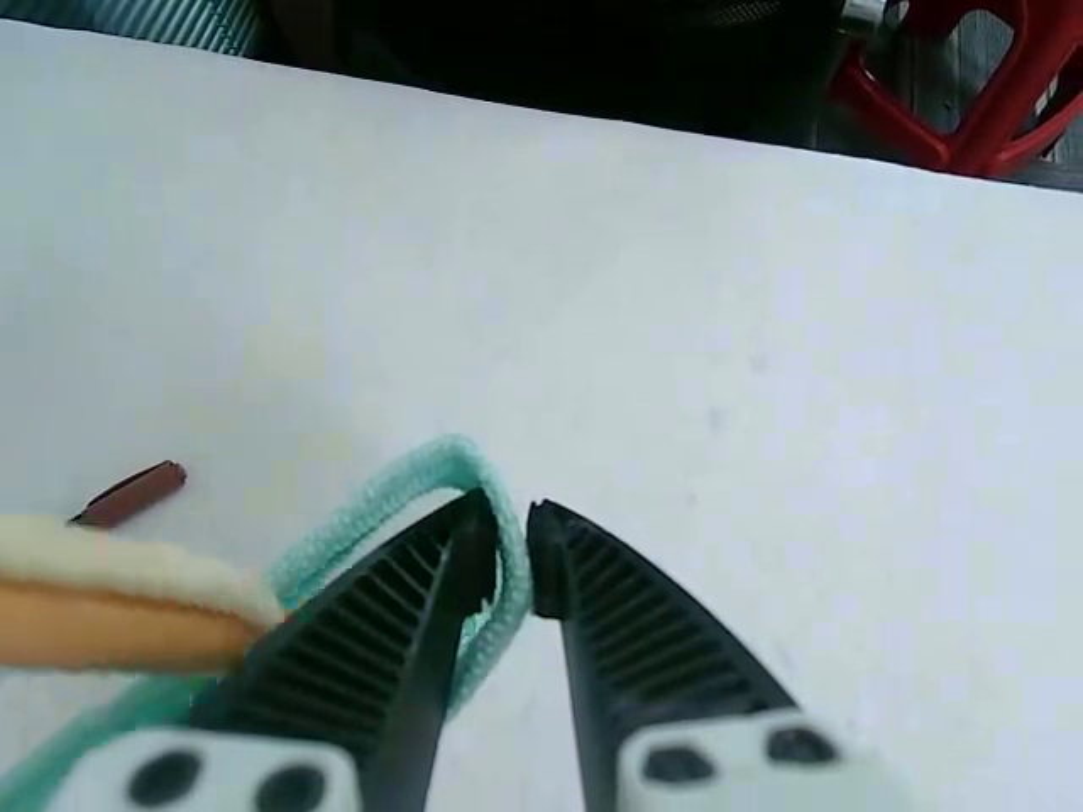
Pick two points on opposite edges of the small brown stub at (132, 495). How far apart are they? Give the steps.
True size ≈ 4.5 cm
Edges: (82, 525), (181, 467)
Size in the image = √((181 − 82)² + (525 − 467)²) = 115 px
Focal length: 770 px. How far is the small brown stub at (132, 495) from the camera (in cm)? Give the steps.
Depth = focal length × true size / size in the image = 770 × 4.5 / 115 = 30.1 cm
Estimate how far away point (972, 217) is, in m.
0.332
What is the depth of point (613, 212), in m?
0.340
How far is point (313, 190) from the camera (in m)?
0.351
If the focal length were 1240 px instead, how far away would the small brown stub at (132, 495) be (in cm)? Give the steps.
Depth = focal length × true size / size in the image = 1240 × 4.5 / 115 = 48.5 cm
